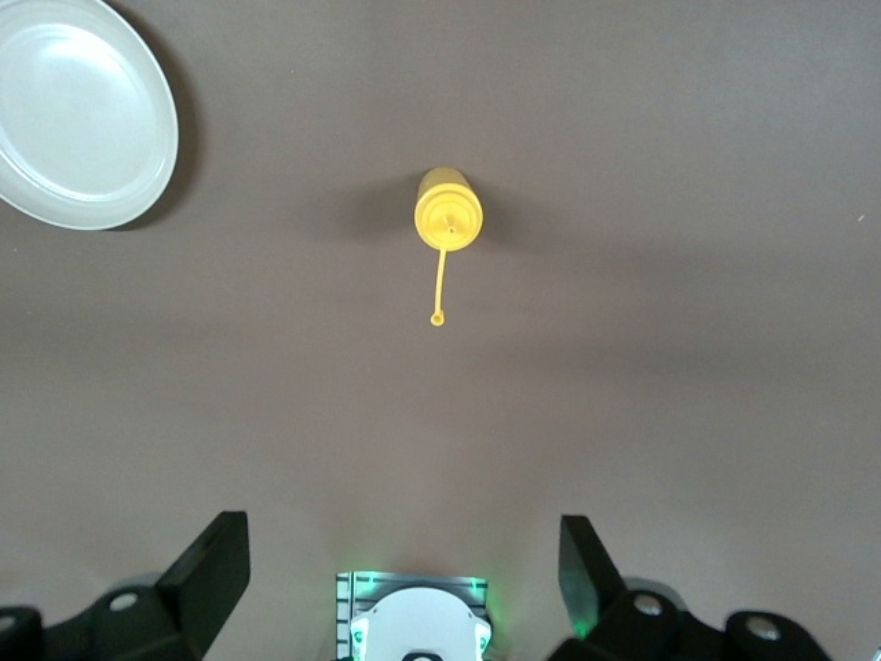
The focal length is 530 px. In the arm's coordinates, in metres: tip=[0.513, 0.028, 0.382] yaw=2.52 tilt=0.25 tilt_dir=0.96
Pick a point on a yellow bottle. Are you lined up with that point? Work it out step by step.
Yellow bottle: pixel (448, 214)
Spot straight below the gripper: (426, 254)
Error right in the picture ≈ 0.018 m
Error up in the picture ≈ 0.061 m
Picture right, in the arm's axes = (cos(yaw), sin(yaw)) = (cos(2.52), sin(2.52)) = (-0.813, 0.582)
Picture up, in the arm's axes = (-sin(yaw), cos(yaw)) = (-0.582, -0.813)
Move = error right × picture right + error up × picture up = 0.018 × (-0.813, 0.582) + 0.061 × (-0.582, -0.813) = (-0.050, -0.039) m
Target = tip + move = (0.513, 0.028) + (-0.050, -0.039) = (0.463, -0.011) m
Distance to move = √((-0.050)² + (-0.039)²) = 0.063 m
Lined up (within 0.02 m)? 0.063 ≥ 0.02, so no
